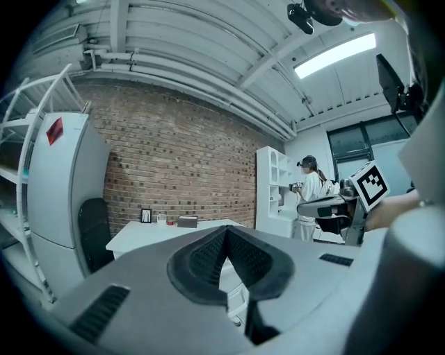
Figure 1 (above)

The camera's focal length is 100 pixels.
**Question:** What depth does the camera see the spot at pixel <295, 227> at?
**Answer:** The spot at pixel <295, 227> sits about 45.0 inches away.

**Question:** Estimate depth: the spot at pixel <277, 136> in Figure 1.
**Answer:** Roughly 91.9 inches from the viewpoint.

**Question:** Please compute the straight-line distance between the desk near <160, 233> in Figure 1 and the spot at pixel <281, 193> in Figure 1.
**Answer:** ~89.6 inches

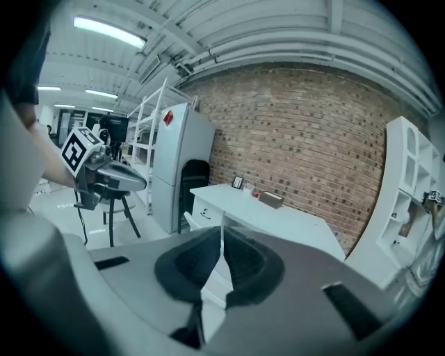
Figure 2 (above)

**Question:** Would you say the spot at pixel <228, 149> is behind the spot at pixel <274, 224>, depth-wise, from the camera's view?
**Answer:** yes

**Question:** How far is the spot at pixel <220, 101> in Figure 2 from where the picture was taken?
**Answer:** Roughly 52.0 inches.

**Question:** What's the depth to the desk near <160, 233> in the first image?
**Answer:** The camera is 28.9 inches from the desk near <160, 233> in the first image.

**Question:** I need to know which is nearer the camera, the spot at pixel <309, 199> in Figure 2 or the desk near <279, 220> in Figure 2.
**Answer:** The desk near <279, 220> in Figure 2, by the look of it.

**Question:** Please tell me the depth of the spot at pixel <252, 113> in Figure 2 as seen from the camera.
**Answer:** 43.3 inches from the camera.

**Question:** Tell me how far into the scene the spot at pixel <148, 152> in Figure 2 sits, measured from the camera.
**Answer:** 46.1 inches.

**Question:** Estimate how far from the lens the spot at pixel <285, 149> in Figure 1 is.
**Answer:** Looks like 99.6 inches.

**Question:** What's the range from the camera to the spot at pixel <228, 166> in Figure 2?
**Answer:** 52.0 inches, roughly.

